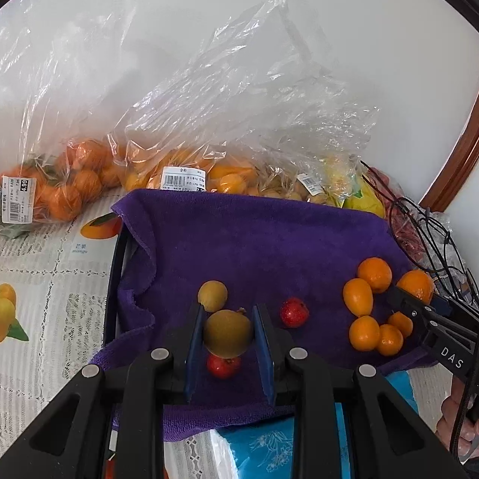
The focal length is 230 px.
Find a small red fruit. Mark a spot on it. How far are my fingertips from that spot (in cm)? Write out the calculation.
Where the fingertips would meet: pixel (227, 311), depth ≈ 13.1 cm
Small red fruit: pixel (295, 312), depth ≈ 18.2 cm
Ahead = object depth − fingertip depth = 18.2 − 13.1 = 5.1 cm
Right of the fingertips ≈ 5.6 cm
Down from the fingertips ≈ 1.5 cm
Straight-line distance = √(ahead² + right² + down²) = √(5.1² + 5.6² + 1.5²) = 7.7 cm
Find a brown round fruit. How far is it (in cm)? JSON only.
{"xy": [228, 330], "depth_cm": 10.4}
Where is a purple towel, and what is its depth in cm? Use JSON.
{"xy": [272, 250], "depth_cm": 24.7}
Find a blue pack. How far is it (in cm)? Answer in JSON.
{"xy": [261, 447], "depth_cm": 8.6}
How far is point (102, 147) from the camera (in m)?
0.228
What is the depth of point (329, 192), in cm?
28.3
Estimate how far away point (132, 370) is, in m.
0.066
